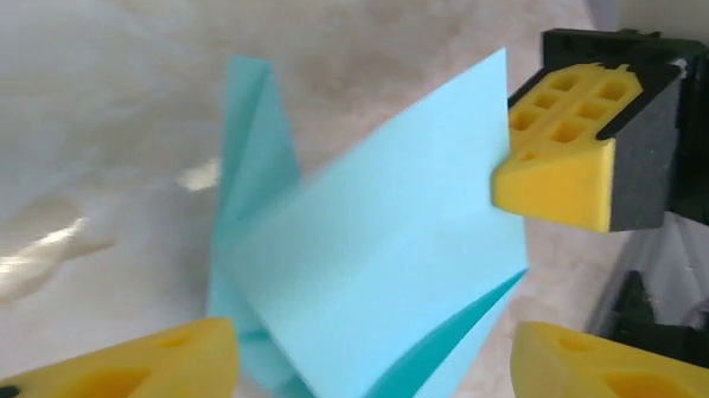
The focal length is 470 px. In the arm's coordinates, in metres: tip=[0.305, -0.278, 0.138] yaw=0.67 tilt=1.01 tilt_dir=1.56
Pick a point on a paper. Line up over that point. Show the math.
Paper: at (364, 277)
Where the gripper would land: (280, 332)
Error right in the image ≈ 0.022 m
Error up in the image ≈ 0.015 m
Image right, in the arm's axes = (cos(yaw), sin(yaw)) = (cos(0.67), sin(0.67)) = (0.784, 0.621)
Image up, in the arm's axes = (-sin(yaw), cos(yaw)) = (-0.621, 0.784)
Move = error right × image right + error up × image up = 0.022 × (0.784, 0.621) + 0.015 × (-0.621, 0.784) = (0.008, 0.025) m
Target = tip + move = (0.305, -0.278) + (0.008, 0.025) = (0.313, -0.253) m
Distance to move = √(0.008² + 0.025²) = 0.026 m
Lined up to begin with (within 0.02 m)? 0.026 ≥ 0.02, so no
